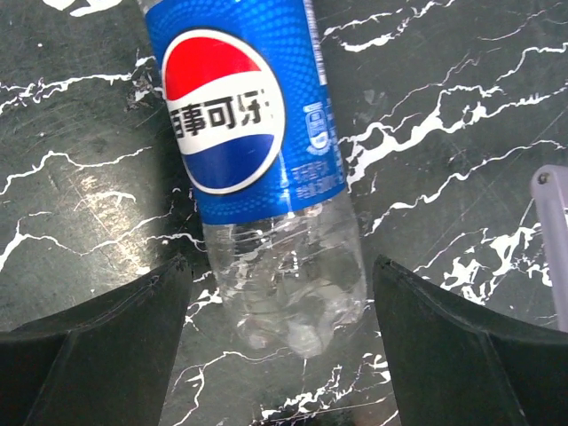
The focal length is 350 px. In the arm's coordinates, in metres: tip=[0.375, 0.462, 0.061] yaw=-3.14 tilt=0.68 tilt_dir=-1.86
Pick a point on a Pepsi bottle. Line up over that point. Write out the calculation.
Pepsi bottle: at (241, 62)
Spot straight below the gripper: (281, 262)
Offset right in the picture ≈ -0.018 m
Offset up in the picture ≈ 0.074 m
Picture right, in the arm's axes = (cos(yaw), sin(yaw)) = (cos(-3.14), sin(-3.14)) = (-1.000, -0.002)
Picture up, in the arm's axes = (-sin(yaw), cos(yaw)) = (0.002, -1.000)
Move = offset right * picture right + offset up * picture up = -0.018 * (-1.000, -0.002) + 0.074 * (0.002, -1.000) = (0.018, -0.074) m
Goal = tip + move = (0.375, 0.462) + (0.018, -0.074) = (0.393, 0.388) m
Length of the move = sqrt(0.018^2 + (-0.074)^2) = 0.076 m
Lined up before moving (within 0.02 m)? 0.076 >= 0.02, so no
